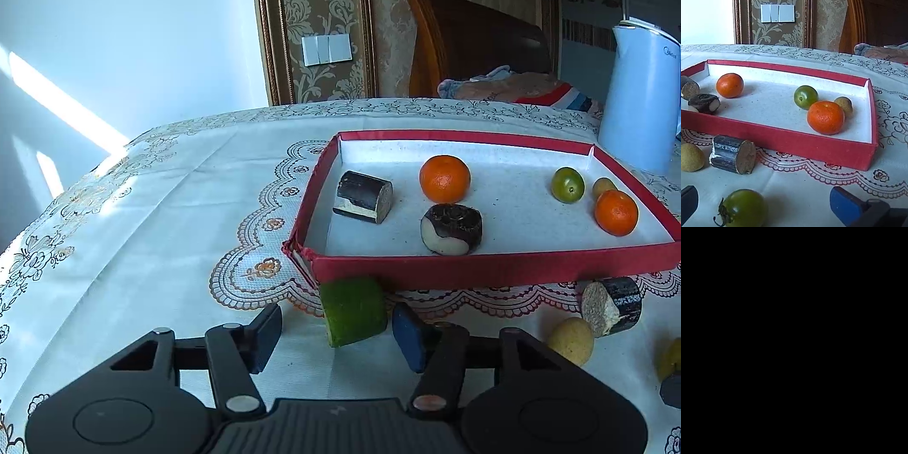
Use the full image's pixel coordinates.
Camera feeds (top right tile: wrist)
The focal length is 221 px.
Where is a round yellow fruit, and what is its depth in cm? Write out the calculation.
Location: (689, 157)
Endpoints: (684, 143), (694, 171)
Size in the image = √((694 − 684)² + (171 − 143)²) = 30 px
Real size ≈ 2.9 cm
Depth = focal length × real size / size in the image = 221 × 2.9 / 30 = 21.4 cm
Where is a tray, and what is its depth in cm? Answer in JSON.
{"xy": [800, 145], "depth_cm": 21.3}
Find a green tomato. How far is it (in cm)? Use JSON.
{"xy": [743, 210], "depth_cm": 14.3}
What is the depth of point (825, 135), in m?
0.251
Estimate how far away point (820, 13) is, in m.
1.058
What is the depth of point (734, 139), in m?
0.202
